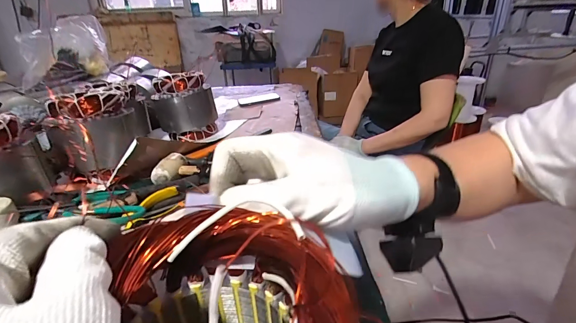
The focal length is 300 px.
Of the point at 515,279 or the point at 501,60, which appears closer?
the point at 515,279

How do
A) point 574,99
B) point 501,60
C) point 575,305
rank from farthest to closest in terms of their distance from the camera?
point 501,60, point 574,99, point 575,305

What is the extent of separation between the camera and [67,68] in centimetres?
95.2

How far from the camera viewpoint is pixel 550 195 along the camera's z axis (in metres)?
0.291

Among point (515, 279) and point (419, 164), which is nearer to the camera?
point (419, 164)

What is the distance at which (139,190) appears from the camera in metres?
0.479

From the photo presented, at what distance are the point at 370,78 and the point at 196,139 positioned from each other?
697 mm

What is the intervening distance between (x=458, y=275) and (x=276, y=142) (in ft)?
4.246

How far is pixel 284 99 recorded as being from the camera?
112.1 centimetres

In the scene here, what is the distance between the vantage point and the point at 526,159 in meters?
0.280

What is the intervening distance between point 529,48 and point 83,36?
102.48 inches

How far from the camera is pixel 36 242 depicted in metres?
0.121

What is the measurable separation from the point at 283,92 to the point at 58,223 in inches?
44.48

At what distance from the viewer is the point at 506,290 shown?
3.766ft

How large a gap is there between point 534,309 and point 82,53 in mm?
1850

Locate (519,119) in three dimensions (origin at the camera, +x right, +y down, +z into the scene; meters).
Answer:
(0.227, -0.042, 0.294)

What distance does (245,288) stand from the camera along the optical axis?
0.177m

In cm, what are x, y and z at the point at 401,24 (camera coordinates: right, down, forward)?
(35.6, -43.0, 94.4)

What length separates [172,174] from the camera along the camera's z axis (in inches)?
21.46

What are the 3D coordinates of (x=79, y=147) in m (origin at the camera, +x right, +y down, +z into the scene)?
(-0.381, -0.026, 0.549)

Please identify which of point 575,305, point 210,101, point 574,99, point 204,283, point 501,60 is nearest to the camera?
point 204,283

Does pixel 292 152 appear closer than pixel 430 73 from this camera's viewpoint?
Yes

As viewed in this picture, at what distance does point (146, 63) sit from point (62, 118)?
2.696ft
